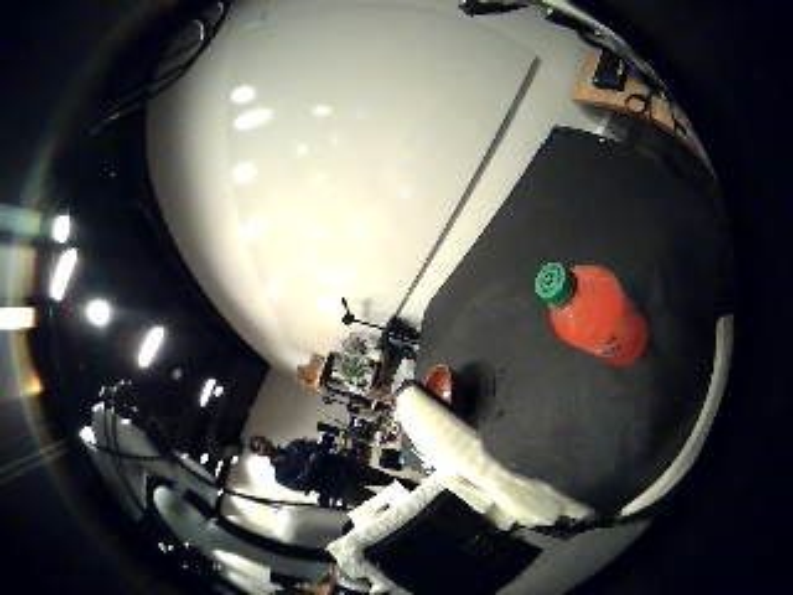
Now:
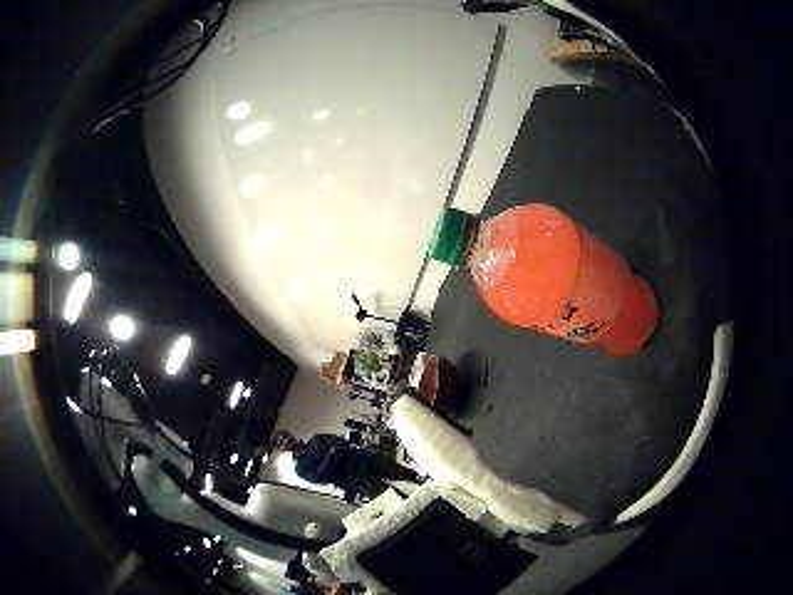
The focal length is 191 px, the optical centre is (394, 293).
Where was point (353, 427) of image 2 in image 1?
[328, 432]
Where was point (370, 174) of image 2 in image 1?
[379, 181]
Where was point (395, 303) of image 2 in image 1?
[382, 309]
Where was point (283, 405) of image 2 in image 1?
[253, 405]
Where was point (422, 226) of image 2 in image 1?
[423, 238]
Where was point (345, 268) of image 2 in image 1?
[337, 271]
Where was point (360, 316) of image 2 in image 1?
[347, 320]
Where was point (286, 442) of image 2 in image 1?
[263, 447]
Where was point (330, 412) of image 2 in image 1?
[302, 416]
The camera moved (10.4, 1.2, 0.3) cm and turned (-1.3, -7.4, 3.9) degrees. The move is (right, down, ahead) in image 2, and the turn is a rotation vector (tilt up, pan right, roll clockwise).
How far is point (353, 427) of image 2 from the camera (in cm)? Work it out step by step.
Match in image 1: (328, 432)
Lens distortion: too large to triangulate
Estimated depth ≈ 412.4 cm
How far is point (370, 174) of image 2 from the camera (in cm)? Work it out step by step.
Match in image 1: (379, 181)
Lens distortion: too large to triangulate
Estimated depth ≈ 74.9 cm
